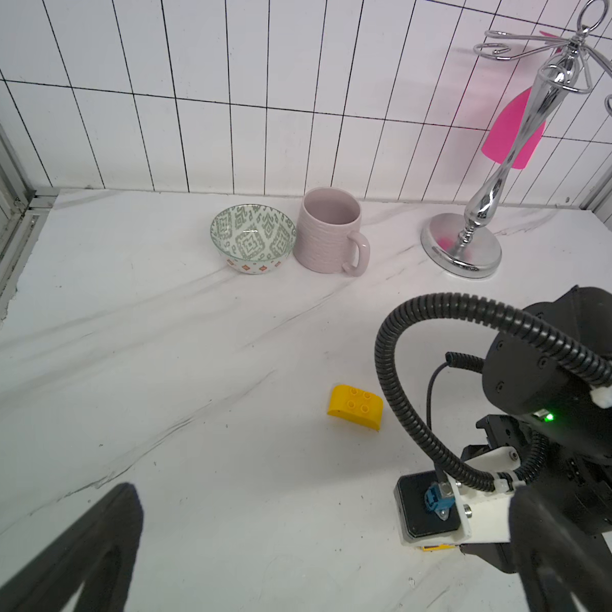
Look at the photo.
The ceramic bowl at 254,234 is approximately 116 millimeters in width.
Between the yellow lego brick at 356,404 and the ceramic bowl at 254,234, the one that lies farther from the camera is the ceramic bowl.
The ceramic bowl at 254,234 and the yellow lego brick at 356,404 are 284 millimeters apart.
